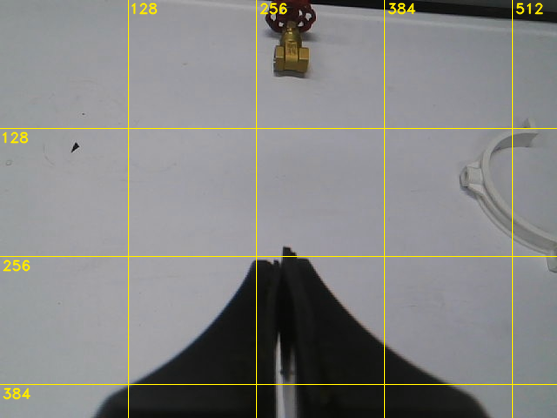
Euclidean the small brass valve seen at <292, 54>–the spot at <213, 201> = 17.7 cm.
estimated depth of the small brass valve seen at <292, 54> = 42.9 cm.
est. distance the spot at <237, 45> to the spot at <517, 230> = 32.5 cm.
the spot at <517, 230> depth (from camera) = 35.6 cm.
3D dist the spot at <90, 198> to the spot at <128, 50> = 17.7 cm.
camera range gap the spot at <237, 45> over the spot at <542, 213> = 8.4 cm.
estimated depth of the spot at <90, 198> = 34.4 cm.
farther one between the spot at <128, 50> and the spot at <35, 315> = The spot at <128, 50>.
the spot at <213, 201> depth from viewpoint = 35.4 cm.
